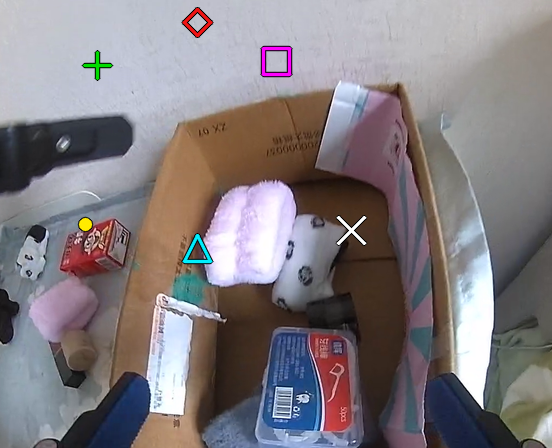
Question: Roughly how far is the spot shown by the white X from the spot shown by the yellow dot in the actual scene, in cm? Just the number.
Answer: 33.5

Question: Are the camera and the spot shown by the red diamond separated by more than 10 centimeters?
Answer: Yes.

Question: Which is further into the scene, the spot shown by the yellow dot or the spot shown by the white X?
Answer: spot shown by the yellow dot

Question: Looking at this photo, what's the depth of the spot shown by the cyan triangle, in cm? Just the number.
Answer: 24.5

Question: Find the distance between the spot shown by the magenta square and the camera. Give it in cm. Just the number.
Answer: 22.7

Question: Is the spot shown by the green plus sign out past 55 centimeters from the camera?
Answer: No.

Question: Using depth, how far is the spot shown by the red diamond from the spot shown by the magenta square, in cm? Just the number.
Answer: 6.5

